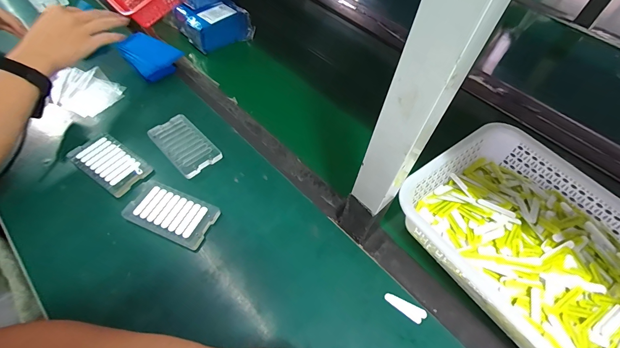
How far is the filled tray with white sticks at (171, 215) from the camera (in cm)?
45.9
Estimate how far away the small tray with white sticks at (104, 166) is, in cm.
50.1
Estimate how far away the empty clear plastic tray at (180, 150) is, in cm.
53.1
